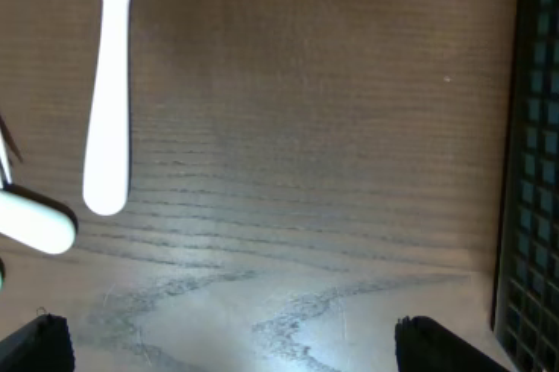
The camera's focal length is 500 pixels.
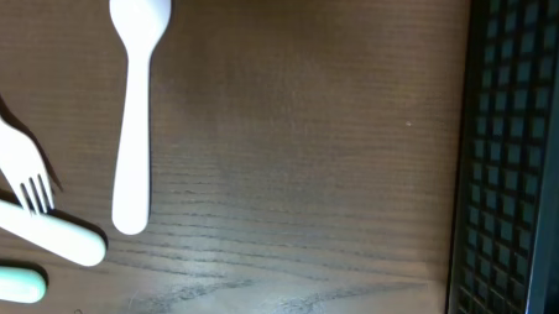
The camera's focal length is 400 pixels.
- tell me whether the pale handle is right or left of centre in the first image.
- left
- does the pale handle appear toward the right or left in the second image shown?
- left
